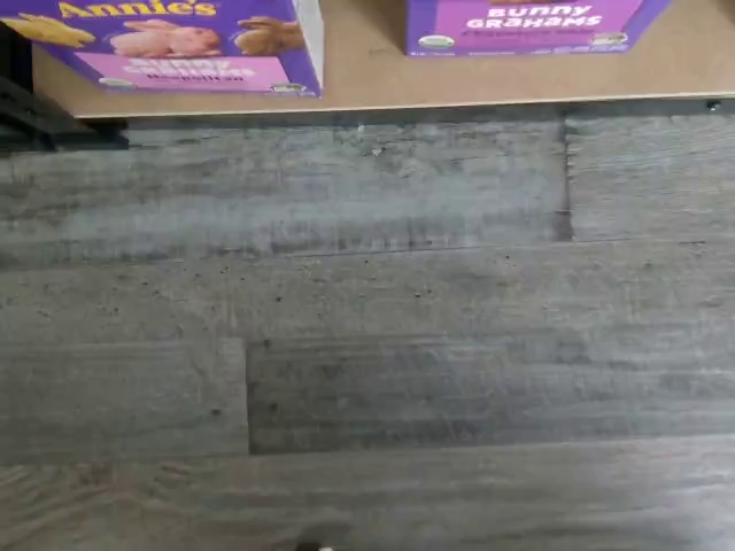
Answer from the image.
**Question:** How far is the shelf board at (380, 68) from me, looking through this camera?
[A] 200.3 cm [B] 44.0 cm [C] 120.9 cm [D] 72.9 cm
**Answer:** [B]

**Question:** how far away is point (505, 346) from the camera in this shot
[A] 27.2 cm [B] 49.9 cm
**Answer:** [B]

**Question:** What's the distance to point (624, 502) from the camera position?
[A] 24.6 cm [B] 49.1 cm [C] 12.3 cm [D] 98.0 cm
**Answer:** [B]

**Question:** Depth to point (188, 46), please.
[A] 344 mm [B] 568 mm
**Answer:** [A]

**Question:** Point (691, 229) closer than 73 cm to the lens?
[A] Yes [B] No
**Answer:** [A]

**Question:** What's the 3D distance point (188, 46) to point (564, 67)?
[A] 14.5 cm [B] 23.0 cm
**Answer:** [B]

